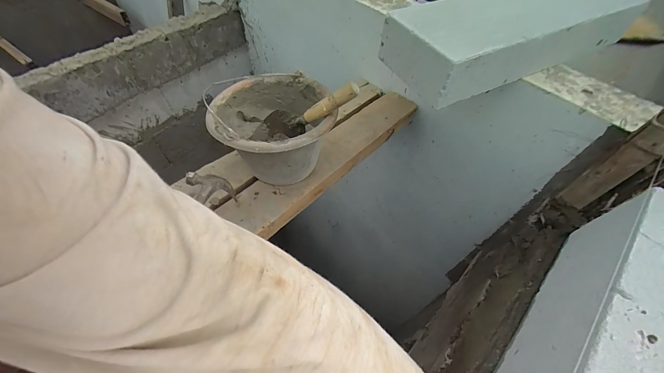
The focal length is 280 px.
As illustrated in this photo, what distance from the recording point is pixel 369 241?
1492 millimetres

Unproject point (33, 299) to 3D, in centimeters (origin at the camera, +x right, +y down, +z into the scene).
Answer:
(-12.3, 4.7, 11.7)

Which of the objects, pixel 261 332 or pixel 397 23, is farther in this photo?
pixel 397 23

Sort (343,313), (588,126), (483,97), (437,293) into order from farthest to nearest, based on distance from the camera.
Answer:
(437,293)
(483,97)
(588,126)
(343,313)

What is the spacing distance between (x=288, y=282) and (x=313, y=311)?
0.020 m

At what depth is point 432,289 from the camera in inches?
51.27

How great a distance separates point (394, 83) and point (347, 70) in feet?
0.594

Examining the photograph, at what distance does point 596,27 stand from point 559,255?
47.9 cm

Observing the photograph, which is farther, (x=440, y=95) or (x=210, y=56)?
(x=210, y=56)

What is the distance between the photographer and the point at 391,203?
1.276 metres

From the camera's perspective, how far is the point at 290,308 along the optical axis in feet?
0.484

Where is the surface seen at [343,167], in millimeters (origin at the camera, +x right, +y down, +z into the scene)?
(28, -47, 693)

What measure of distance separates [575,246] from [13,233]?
74.8cm

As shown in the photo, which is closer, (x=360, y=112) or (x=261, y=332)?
(x=261, y=332)

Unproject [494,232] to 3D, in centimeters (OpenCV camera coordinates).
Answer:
(51.7, 14.7, 90.5)

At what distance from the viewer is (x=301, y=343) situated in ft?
0.461

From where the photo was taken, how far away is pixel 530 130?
0.654m

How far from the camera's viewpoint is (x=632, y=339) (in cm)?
32.9

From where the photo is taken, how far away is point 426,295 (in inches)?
52.44

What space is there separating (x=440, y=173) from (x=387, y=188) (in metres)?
0.315

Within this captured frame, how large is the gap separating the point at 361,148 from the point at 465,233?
55.9 centimetres

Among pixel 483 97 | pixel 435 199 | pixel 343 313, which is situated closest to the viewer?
pixel 343 313

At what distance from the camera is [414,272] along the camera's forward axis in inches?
52.81
